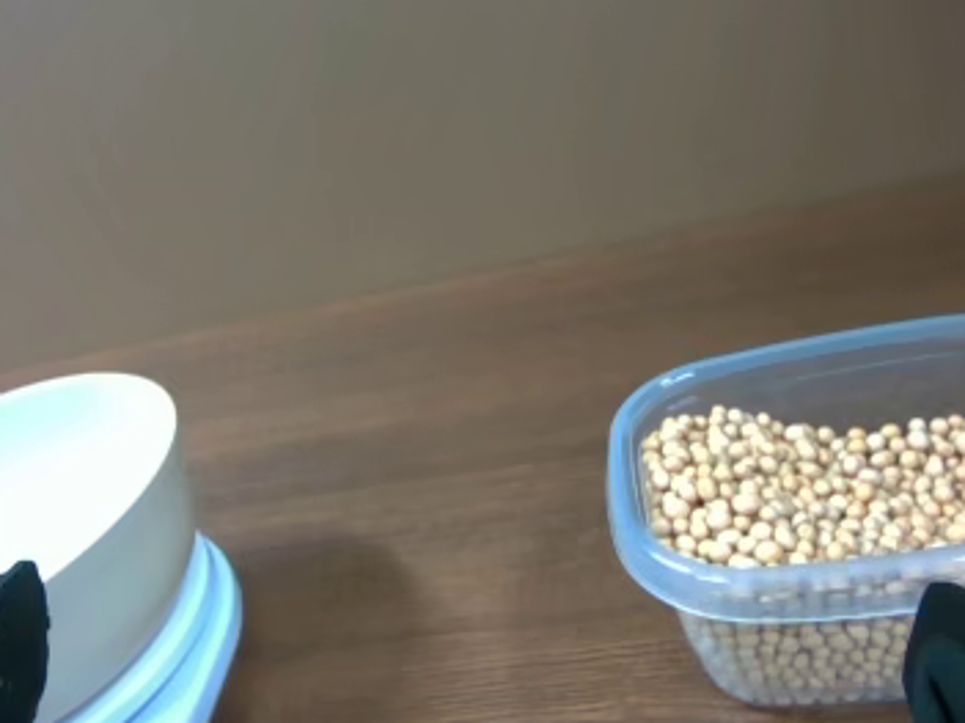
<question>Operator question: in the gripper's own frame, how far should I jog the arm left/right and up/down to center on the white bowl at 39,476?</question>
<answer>197 mm to the left and 165 mm down</answer>
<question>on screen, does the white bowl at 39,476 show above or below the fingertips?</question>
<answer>above</answer>
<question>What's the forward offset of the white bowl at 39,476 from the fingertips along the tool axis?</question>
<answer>250 mm</answer>
